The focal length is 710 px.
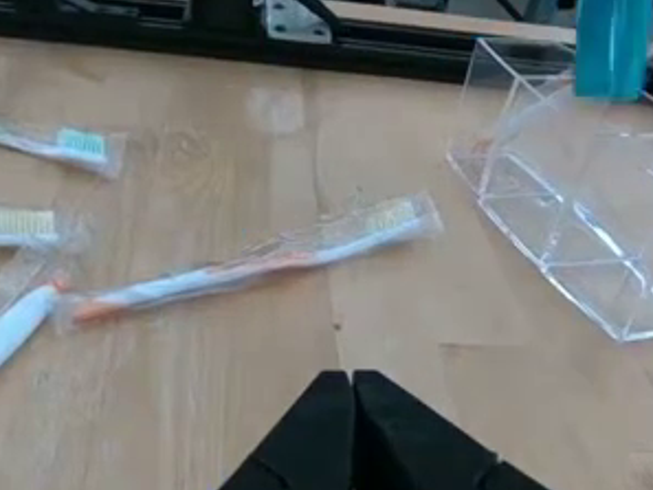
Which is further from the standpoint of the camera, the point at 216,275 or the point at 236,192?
the point at 236,192

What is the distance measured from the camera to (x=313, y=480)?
0.226ft

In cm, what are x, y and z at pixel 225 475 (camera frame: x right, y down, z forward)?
(-3.5, 8.0, 24.2)

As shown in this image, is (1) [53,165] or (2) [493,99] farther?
(2) [493,99]

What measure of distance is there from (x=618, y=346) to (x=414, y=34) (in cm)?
34.5

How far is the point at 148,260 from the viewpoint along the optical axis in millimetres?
333

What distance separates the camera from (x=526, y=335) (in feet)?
1.10

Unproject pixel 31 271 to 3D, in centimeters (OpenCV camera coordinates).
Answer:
(-13.3, 1.2, 31.3)

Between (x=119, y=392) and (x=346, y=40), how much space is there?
0.38 meters

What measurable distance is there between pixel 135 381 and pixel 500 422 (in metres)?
0.14

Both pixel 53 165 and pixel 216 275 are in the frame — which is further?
pixel 53 165

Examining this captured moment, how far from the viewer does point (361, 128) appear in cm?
48.7

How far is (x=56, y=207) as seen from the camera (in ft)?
1.17

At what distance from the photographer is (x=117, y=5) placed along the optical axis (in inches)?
21.84

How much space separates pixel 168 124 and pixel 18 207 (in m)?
0.13

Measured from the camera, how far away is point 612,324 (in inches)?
13.83

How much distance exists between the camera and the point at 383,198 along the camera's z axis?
416 millimetres
